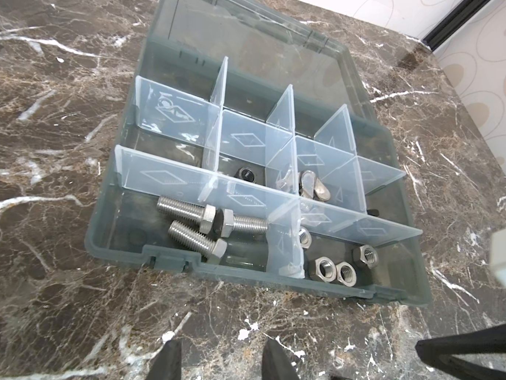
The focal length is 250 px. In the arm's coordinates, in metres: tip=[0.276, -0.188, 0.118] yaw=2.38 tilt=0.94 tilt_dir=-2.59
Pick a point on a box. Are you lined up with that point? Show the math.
Box: at (252, 278)
Where the gripper would land if it went straight down: (170, 347)
Error right in the image ≈ 0.049 m
Error up in the image ≈ 0.043 m
Image right, in the arm's axes = (cos(yaw), sin(yaw)) = (cos(2.38), sin(2.38)) = (-0.724, 0.690)
Image up, in the arm's axes = (-sin(yaw), cos(yaw)) = (-0.690, -0.724)
Move = error right * image right + error up * image up = 0.049 * (-0.724, 0.690) + 0.043 * (-0.690, -0.724) = (-0.065, 0.003) m
New position = tip + move = (0.276, -0.188) + (-0.065, 0.003) = (0.211, -0.185) m
Distance to move = sqrt((-0.065)^2 + 0.003^2) = 0.065 m
Lined up (within 0.02 m)? 0.065 >= 0.02, so no
